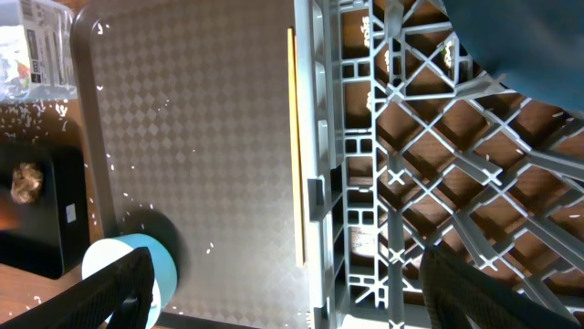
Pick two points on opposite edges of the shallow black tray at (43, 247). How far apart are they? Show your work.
Physical size ≈ 18.4 cm
Edge pixels: (44, 145), (44, 275)
Size in pixels = 275 − 145 = 130 px
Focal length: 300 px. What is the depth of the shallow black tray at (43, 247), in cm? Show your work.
Depth = focal length × physical size ÷ size in pixels = 300 × 18.4 ÷ 130 = 42.5 cm
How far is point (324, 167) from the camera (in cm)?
21.4
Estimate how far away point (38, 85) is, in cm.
32.3
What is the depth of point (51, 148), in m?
0.38
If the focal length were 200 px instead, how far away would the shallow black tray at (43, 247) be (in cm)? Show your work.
Depth = focal length × physical size ÷ size in pixels = 200 × 18.4 ÷ 130 = 28.3 cm
